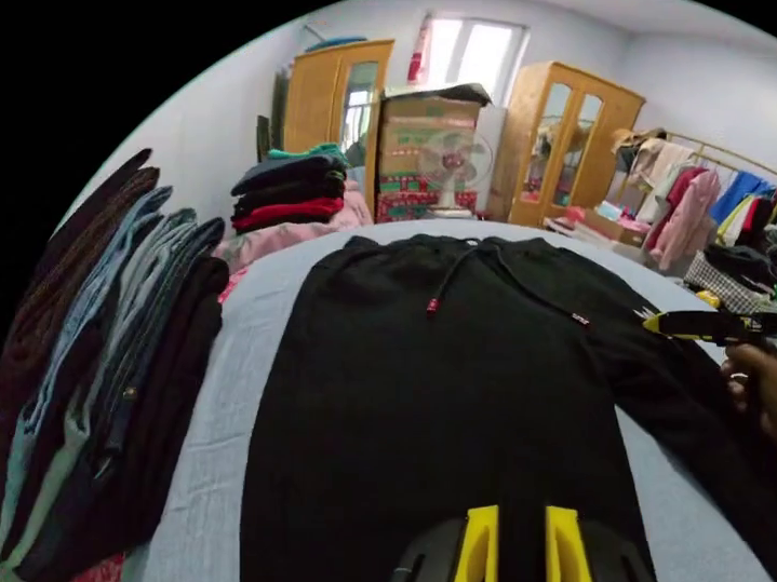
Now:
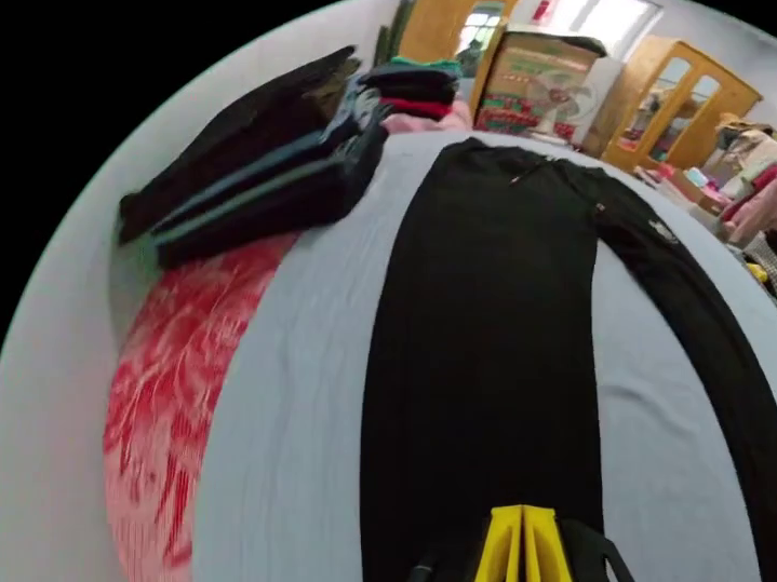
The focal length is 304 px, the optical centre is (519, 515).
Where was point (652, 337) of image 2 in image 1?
out of view
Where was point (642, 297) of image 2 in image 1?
[706, 507]
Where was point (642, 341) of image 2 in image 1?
out of view
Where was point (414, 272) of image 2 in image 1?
out of view
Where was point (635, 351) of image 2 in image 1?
out of view
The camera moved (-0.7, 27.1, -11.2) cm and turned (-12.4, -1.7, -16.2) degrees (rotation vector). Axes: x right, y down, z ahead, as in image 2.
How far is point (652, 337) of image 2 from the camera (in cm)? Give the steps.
Match in image 1: out of view, so can't triangulate
Depth by eye ≈ 29.9 cm
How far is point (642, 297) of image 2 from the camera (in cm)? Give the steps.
Match in image 1: (706, 507)
Lens distortion: too large to triangulate
Depth by eye ≈ 31.1 cm
